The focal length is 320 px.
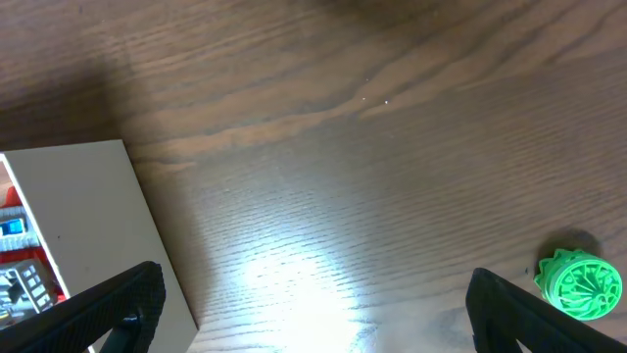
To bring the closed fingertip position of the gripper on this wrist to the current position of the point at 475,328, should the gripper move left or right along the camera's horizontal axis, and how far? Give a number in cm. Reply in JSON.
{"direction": "right", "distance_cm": 4.7}

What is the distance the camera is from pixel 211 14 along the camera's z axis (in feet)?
0.81

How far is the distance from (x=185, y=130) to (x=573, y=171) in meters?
0.31

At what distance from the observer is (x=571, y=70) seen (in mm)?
238

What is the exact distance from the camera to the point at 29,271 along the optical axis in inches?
8.12

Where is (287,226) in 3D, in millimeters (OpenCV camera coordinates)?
(-20, 43, 271)

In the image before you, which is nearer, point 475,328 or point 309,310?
point 475,328

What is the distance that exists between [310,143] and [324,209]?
0.06 m

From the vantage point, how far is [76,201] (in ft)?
0.66

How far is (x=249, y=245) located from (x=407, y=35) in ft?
0.70

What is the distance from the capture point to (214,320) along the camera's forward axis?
0.29m

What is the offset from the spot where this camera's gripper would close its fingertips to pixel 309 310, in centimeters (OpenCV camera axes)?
(-0.1, 8.6, 18.8)

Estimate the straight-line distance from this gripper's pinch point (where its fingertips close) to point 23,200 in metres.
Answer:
0.17

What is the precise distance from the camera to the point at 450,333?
27.9 centimetres

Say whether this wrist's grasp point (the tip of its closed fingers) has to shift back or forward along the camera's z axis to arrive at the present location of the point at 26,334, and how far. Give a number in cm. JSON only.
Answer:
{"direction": "back", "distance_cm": 3.5}

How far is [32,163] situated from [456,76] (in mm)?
287

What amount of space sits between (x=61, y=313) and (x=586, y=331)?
10.7 centimetres

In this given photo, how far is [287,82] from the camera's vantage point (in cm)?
25.1

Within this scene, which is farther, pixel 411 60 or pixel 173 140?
pixel 173 140

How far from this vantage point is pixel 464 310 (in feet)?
0.90

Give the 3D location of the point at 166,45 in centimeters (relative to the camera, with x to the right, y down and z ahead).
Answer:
(-11.5, -10.3, 25.1)

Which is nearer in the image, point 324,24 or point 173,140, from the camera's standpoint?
point 324,24

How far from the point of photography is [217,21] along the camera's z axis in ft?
0.81

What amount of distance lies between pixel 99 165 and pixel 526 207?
0.33m

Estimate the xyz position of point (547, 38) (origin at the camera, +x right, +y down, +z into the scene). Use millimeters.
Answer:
(177, -102, 236)
